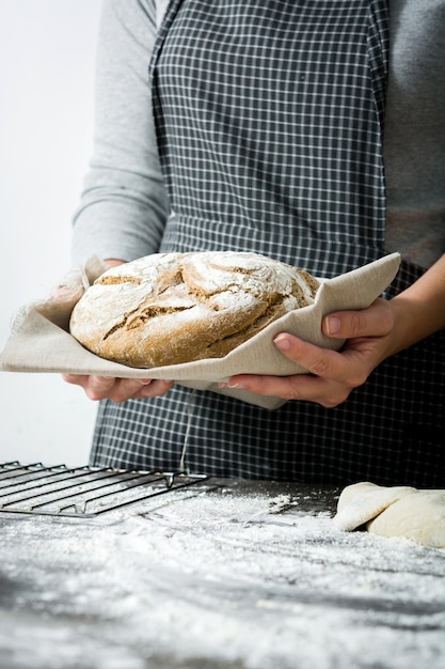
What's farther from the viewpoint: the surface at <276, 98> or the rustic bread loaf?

The more distant is the surface at <276, 98>.

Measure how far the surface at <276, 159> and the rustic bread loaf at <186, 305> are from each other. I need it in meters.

Just about 0.32m.

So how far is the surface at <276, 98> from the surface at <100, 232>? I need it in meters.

~0.28m

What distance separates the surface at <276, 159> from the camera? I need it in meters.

Roughly 1.42m.

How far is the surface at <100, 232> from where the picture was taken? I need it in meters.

1.52m.

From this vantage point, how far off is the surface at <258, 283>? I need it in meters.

It's 1.18m away.

